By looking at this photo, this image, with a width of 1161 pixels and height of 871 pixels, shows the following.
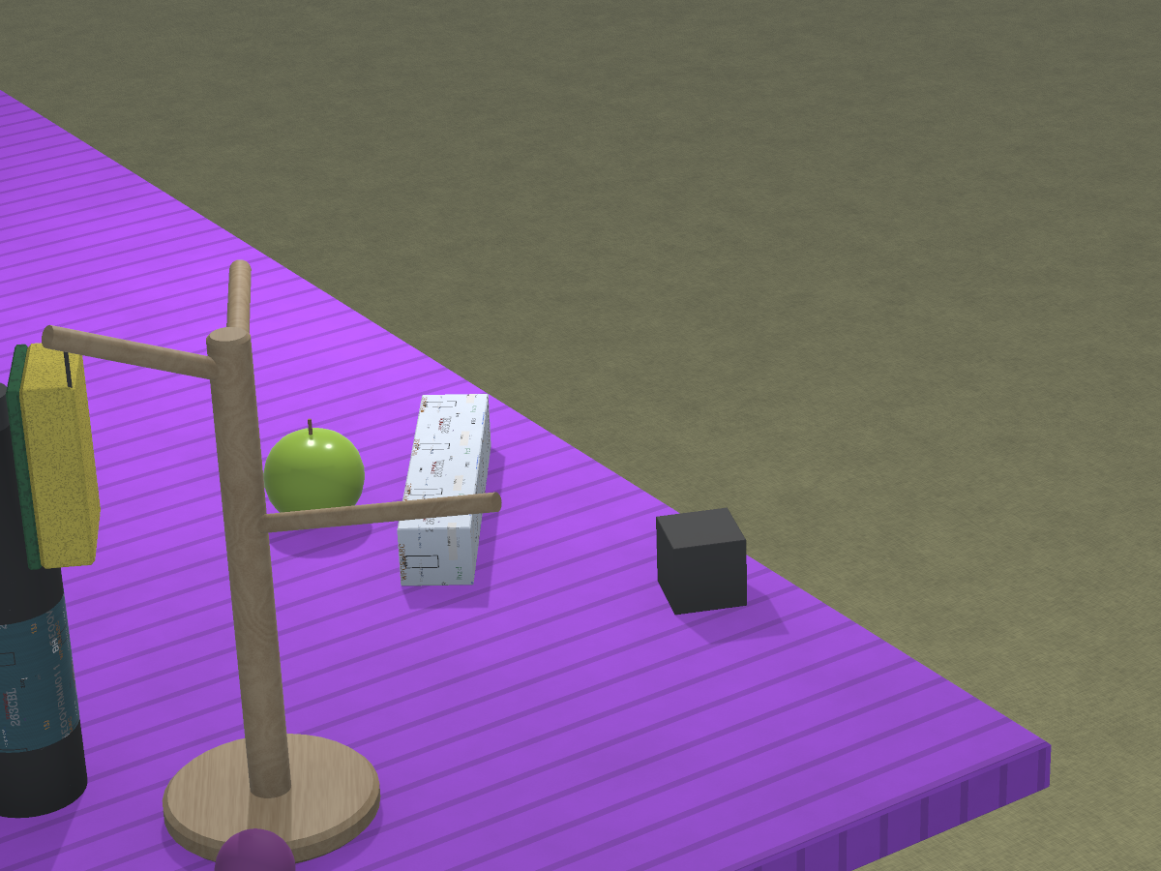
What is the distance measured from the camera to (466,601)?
1.669 meters

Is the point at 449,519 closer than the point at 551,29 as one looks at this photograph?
Yes

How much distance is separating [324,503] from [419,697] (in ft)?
0.689

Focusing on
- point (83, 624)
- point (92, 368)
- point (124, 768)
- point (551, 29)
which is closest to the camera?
point (124, 768)

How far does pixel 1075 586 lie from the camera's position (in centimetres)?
356.2

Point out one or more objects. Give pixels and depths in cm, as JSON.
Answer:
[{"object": "block", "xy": [701, 560], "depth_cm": 163.3}]

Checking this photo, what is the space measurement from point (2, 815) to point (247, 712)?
14.9 centimetres

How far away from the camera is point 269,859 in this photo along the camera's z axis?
4.487 feet

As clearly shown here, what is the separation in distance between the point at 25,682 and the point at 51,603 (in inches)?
1.70

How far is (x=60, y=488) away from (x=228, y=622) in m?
0.338

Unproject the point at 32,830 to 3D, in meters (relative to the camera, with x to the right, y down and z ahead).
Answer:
(-0.285, 0.205, 1.459)

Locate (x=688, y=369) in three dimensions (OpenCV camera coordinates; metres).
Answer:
(0.162, -0.100, 4.220)

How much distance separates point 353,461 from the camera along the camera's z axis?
1.749 metres

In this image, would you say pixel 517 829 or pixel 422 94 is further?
pixel 422 94

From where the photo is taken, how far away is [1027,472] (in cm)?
386.3

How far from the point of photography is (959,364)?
4203mm

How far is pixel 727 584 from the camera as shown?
5.391 ft

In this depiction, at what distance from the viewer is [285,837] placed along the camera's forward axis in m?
1.420
